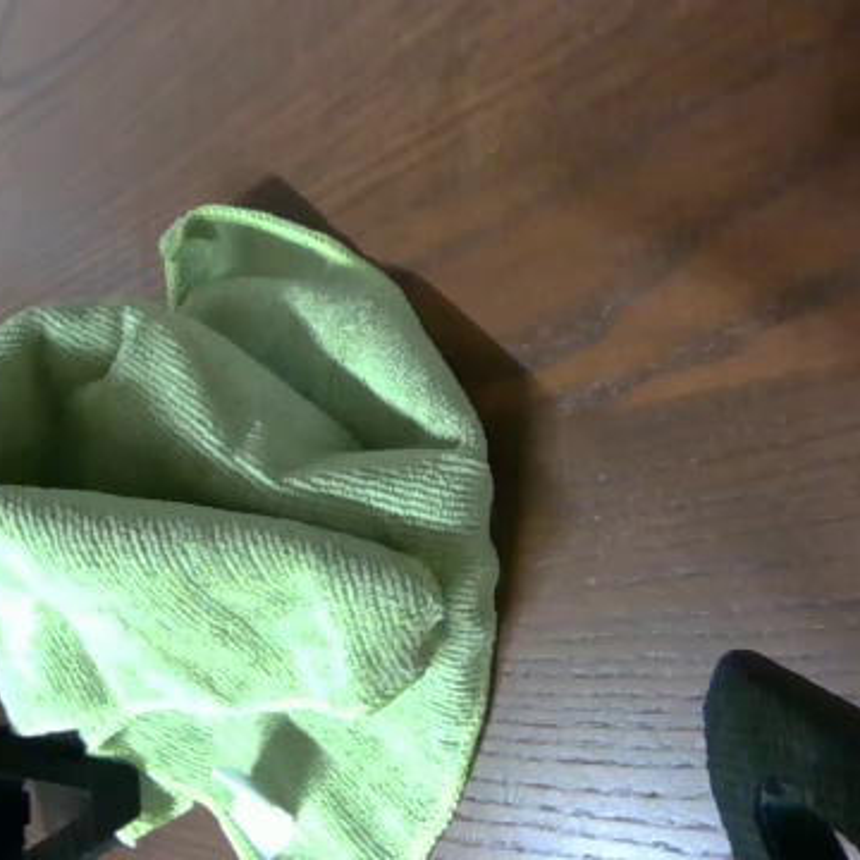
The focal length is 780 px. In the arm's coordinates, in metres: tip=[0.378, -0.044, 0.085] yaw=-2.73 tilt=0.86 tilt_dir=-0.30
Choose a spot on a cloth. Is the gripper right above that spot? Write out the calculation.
Cloth: at (197, 474)
Where the gripper would land: (621, 619)
Gap right in the image ~ -0.082 m
Gap up in the image ~ 0.032 m
Image right, in the arm's axes = (cos(yaw), sin(yaw)) = (cos(-2.73), sin(-2.73)) = (-0.916, -0.400)
Image up, in the arm's axes = (-sin(yaw), cos(yaw)) = (0.400, -0.916)
Move = gap right * image right + gap up * image up = -0.082 * (-0.916, -0.400) + 0.032 * (0.400, -0.916) = (0.088, 0.003) m
Goal = tip + move = (0.378, -0.044) + (0.088, 0.003) = (0.466, -0.041) m
Distance to move = sqrt(0.088**2 + 0.003**2) = 0.088 m
Lined up (within 0.02 m)? 0.088 >= 0.02, so no
